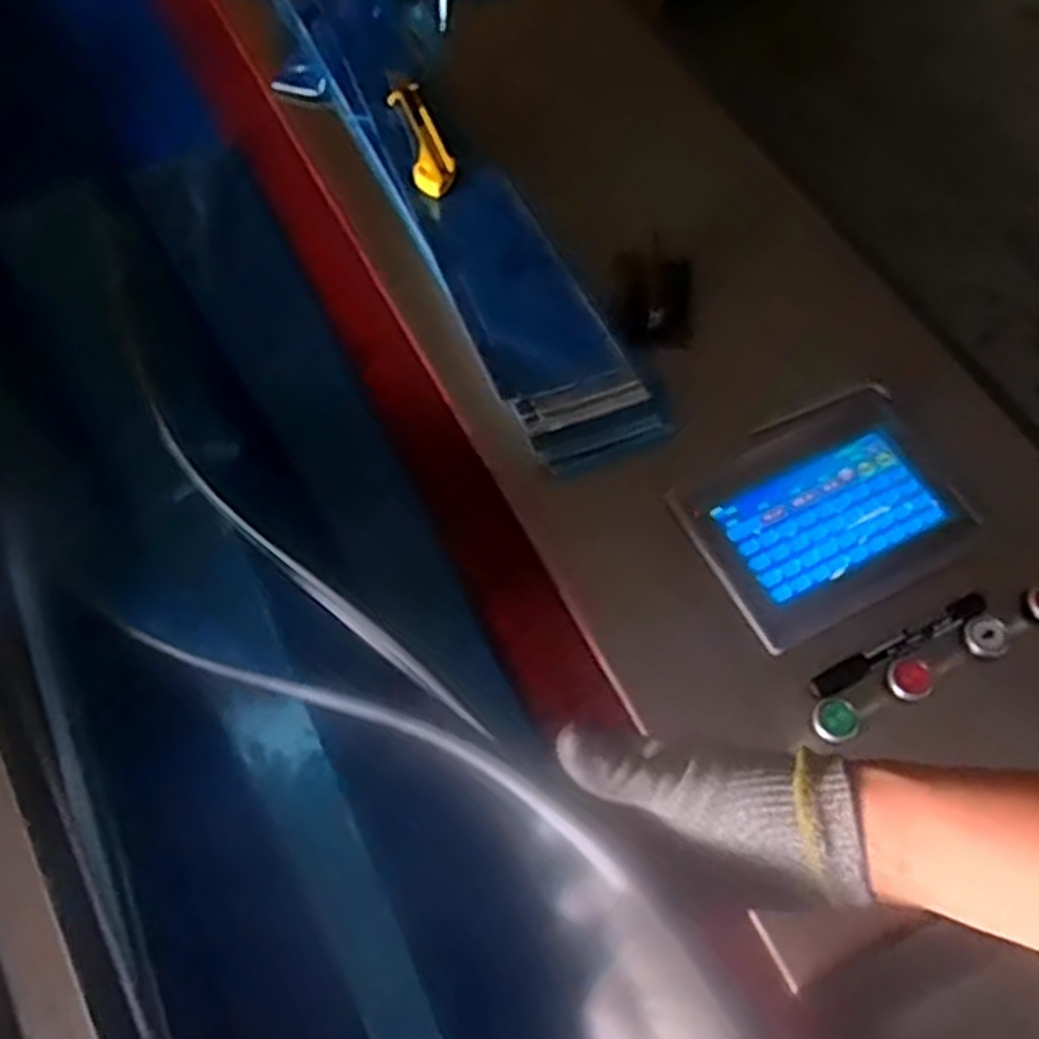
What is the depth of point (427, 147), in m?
0.797
